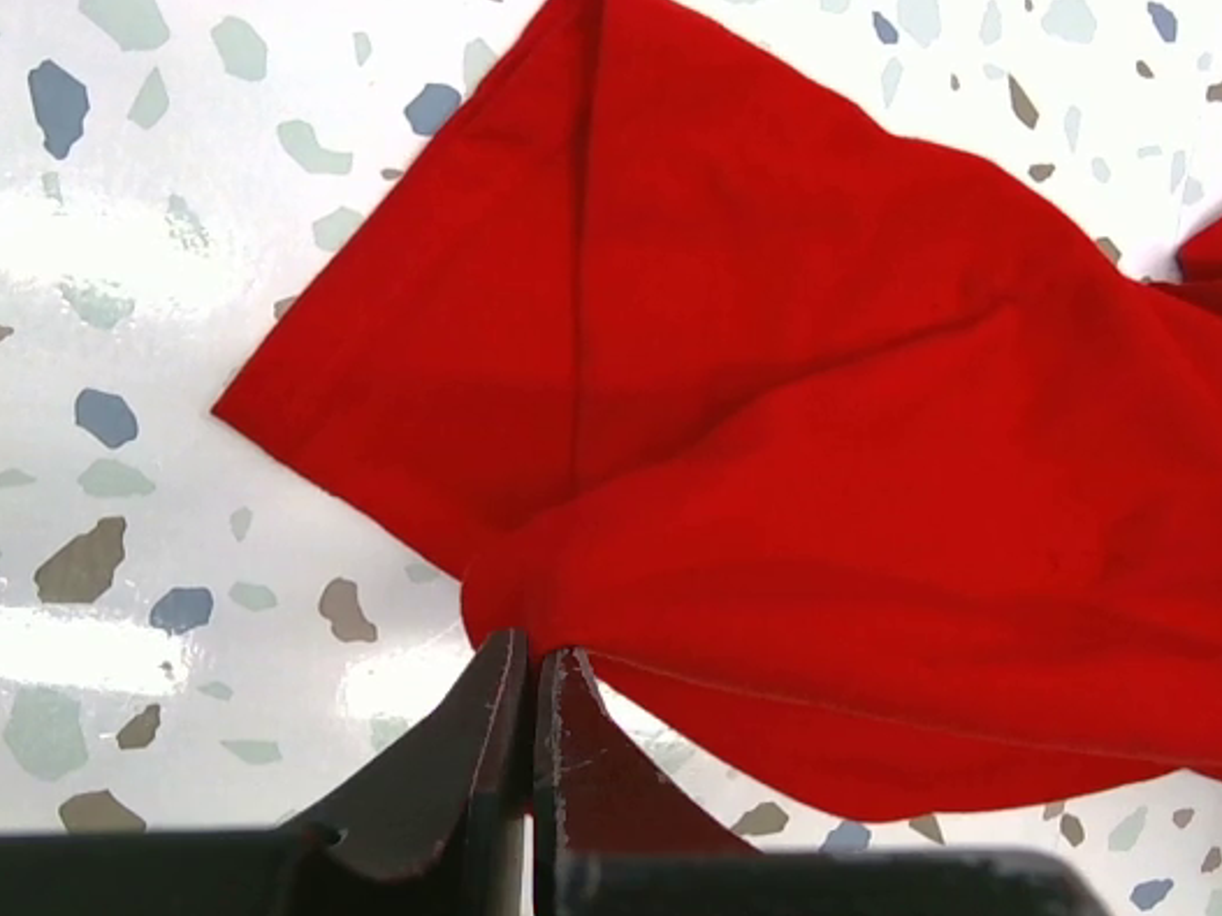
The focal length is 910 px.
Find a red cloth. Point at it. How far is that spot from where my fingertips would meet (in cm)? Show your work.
Where the fingertips would meet: pixel (535, 653), depth ≈ 14.8 cm
Red cloth: pixel (759, 402), depth ≈ 26.5 cm
Forward = object depth − fingertip depth = 26.5 − 14.8 = 11.7 cm
Right of the fingertips ≈ 5.9 cm
Down from the fingertips ≈ -5.4 cm
Total distance = √(forward² + right² + down²) = √(11.7² + 5.9² + (-5.4)²) = 14.2 cm
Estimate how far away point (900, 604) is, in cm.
28.1
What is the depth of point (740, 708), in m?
0.275
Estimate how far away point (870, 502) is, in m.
0.277
